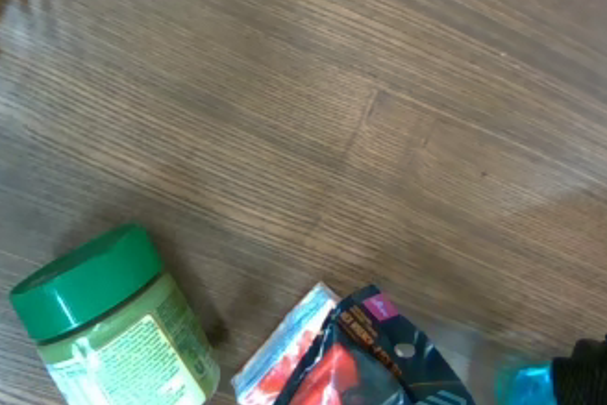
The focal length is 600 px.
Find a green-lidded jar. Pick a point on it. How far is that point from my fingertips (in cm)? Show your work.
Where the fingertips would meet: pixel (259, 374), depth ≈ 9.5 cm
Green-lidded jar: pixel (106, 317), depth ≈ 24.4 cm
Forward = object depth − fingertip depth = 24.4 − 9.5 = 14.9 cm
Right of the fingertips ≈ -6.4 cm
Down from the fingertips ≈ 2.9 cm
Total distance = √(forward² + right² + down²) = √(14.9² + (-6.4)² + 2.9²) = 16.5 cm
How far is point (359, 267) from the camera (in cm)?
32.9
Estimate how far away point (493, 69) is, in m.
0.334
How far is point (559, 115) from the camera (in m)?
0.343
